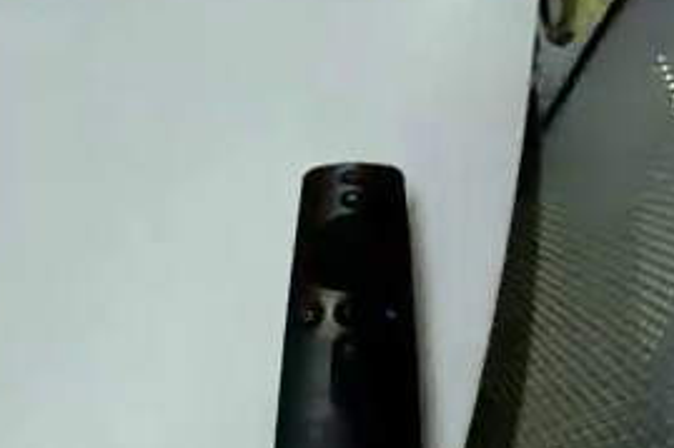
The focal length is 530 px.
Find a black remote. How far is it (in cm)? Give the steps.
Pixel: (347, 404)
Edges: (278, 391), (418, 405)
Size in the image = sqrt((418 - 278)^2 + (405 - 391)^2) = 141 px
True size ≈ 3.4 cm
Distance = focal length * true size / size in the image = 530 * 3.4 / 141 = 12.8 cm
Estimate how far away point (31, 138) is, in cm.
23.9
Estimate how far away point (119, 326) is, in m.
0.166
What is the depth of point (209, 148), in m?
0.224
